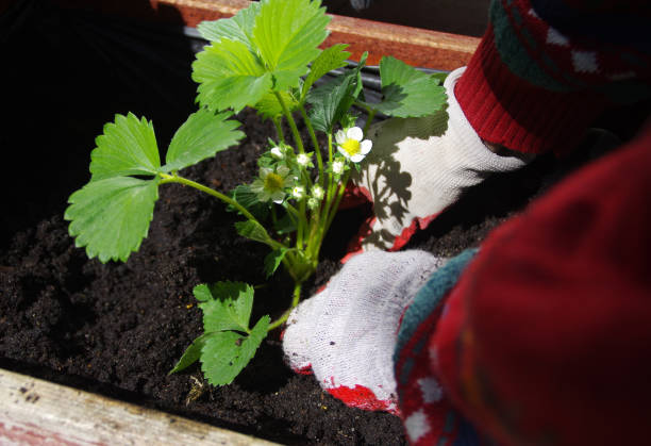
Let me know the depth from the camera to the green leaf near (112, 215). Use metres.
0.297 m
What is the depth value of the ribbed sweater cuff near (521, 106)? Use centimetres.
33.8 cm
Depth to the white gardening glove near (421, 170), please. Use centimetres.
41.1 cm
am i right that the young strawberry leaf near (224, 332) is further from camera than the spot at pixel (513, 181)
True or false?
False
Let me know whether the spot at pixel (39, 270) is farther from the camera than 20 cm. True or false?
True
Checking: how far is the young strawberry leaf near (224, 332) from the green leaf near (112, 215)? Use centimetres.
12.4 cm
